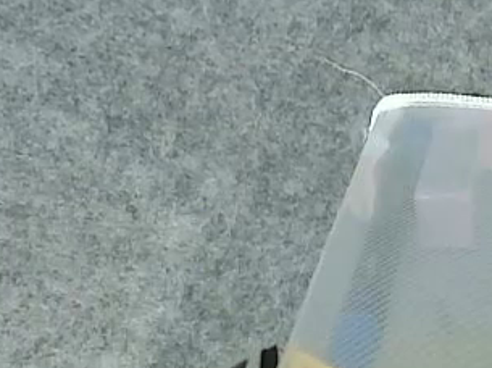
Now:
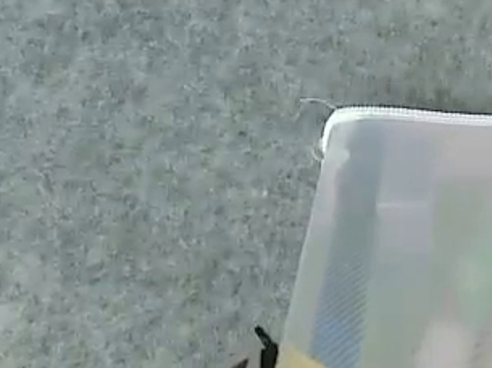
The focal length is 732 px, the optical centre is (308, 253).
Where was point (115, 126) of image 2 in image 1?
[346, 54]
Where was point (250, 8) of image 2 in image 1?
out of view
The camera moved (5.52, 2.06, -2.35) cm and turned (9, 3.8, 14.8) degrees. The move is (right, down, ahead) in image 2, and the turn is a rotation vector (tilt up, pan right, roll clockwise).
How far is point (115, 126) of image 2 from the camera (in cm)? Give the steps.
In image 1: (346, 54)
Lens distortion: small
Corrected for the turn = (346, 54) rotated by (-9, -3.8, -14.8) degrees = (261, 175)
Disparity in x = 261 − 115 = 146 px
Pixels from centre = 261 − 308 = -47 px
Depth = (focal length × move right − pixels from centre × move ahead) ÷ disparity = (732 × 5.52 − (-47) × (-2.35)) ÷ 146 = (4040.64 − 110.45) ÷ 146 = 3930.19 ÷ 146 = 26.9 cm
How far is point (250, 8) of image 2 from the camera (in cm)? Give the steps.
In image 1: out of view, so can't triangulate
Depth ≈ 27.7 cm
